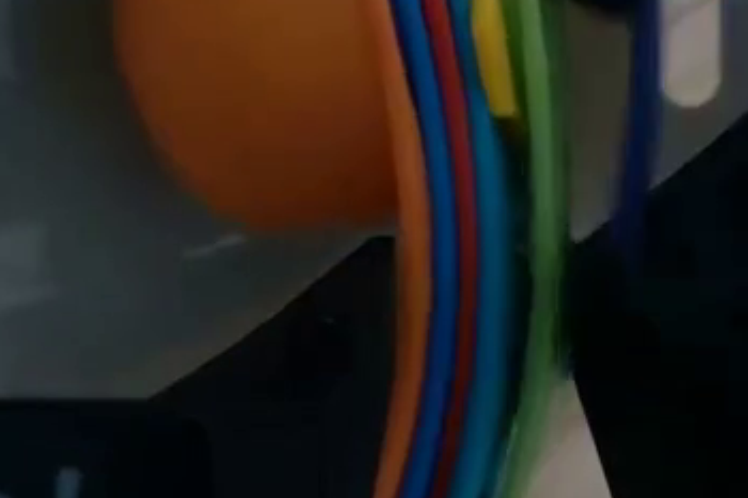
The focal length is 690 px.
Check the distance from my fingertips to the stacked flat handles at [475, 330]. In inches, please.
0.6

